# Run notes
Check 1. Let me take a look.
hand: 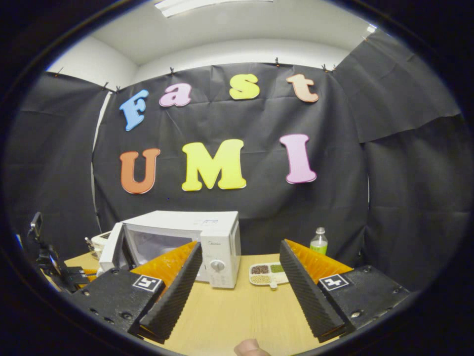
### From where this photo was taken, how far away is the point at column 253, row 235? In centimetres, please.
About 78.4 centimetres from the camera.

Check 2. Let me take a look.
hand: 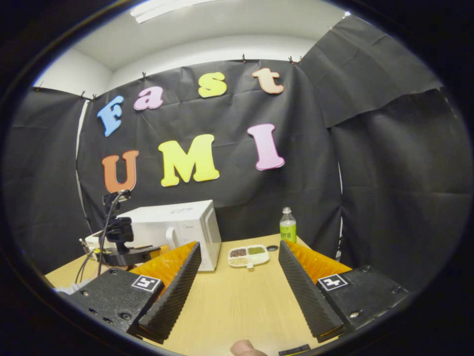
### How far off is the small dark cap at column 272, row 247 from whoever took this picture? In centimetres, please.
Roughly 65.0 centimetres from the viewpoint.

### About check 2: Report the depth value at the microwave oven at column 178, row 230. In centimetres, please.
About 45.1 centimetres.

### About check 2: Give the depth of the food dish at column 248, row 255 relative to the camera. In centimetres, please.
The food dish at column 248, row 255 sits about 59.4 centimetres away.

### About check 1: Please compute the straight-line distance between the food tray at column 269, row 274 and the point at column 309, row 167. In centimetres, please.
It comes to 62.7 centimetres.

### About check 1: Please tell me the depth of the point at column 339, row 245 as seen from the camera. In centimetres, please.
About 71.7 centimetres.

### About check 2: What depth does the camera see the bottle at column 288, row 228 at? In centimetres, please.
Its depth is about 54.4 centimetres.

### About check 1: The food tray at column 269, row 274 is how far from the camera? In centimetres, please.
It's about 49.1 centimetres away.

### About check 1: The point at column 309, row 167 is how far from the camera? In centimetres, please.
I'd estimate 79.0 centimetres.

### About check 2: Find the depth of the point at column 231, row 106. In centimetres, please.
I'd say 91.6 centimetres.

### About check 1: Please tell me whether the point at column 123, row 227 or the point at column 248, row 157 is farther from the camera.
Probably the point at column 248, row 157.

